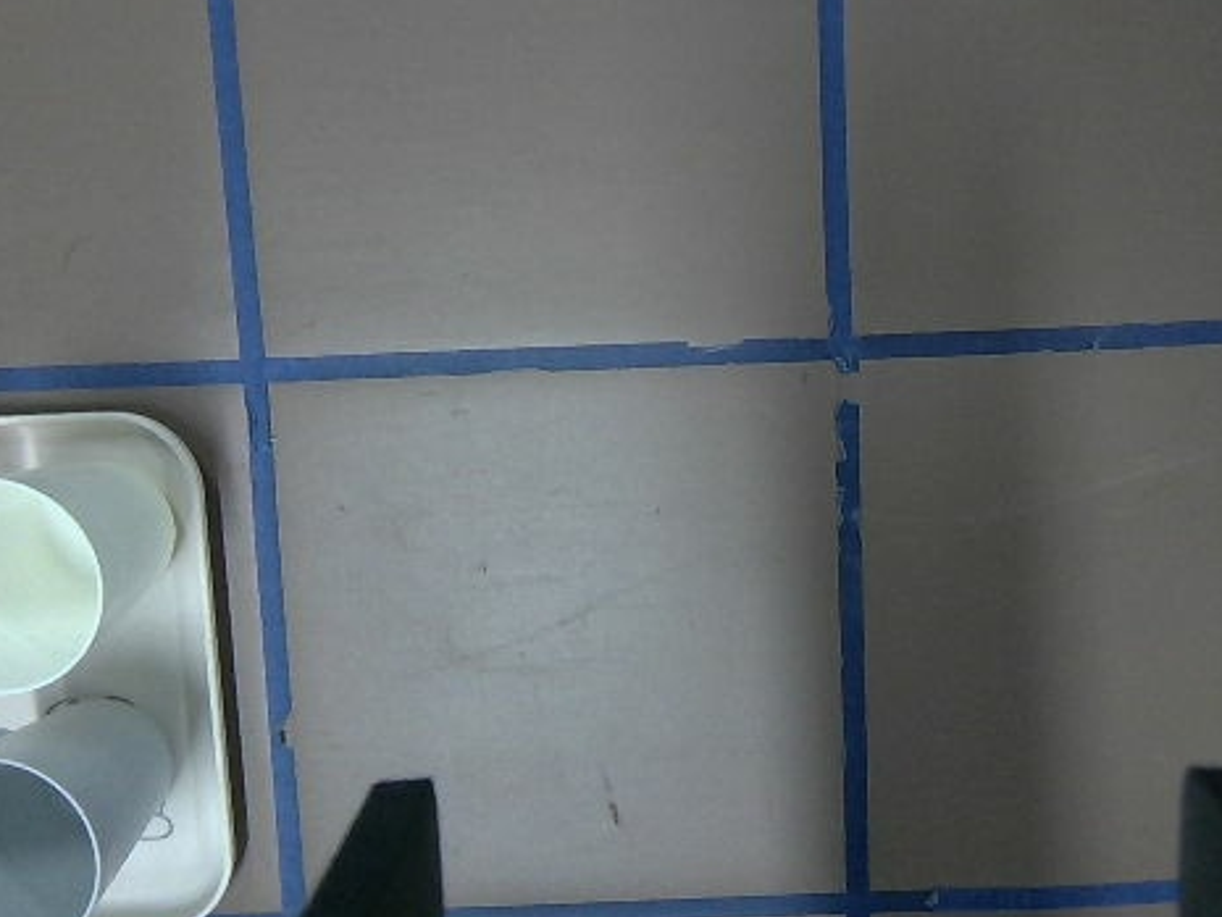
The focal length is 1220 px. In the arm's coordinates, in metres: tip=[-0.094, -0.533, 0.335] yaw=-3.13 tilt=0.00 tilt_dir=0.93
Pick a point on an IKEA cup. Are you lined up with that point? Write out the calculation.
IKEA cup: pixel (14, 836)
Spot straight below the gripper: (741, 413)
Gap right in the picture ≈ -0.279 m
Gap up in the picture ≈ -0.151 m
Picture right, in the arm's axes = (cos(yaw), sin(yaw)) = (cos(-3.13), sin(-3.13)) = (-1.000, -0.012)
Picture up, in the arm's axes = (-sin(yaw), cos(yaw)) = (0.012, -1.000)
Move = gap right × picture right + gap up × picture up = -0.279 × (-1.000, -0.012) + (-0.151) × (0.012, -1.000) = (0.277, 0.154) m
Goal = tip + move = (-0.094, -0.533) + (0.277, 0.154) = (0.183, -0.379) m
Distance to move = √(0.277² + 0.154²) = 0.317 m
Lined up (within 0.02 m)? 0.317 ≥ 0.02, so no
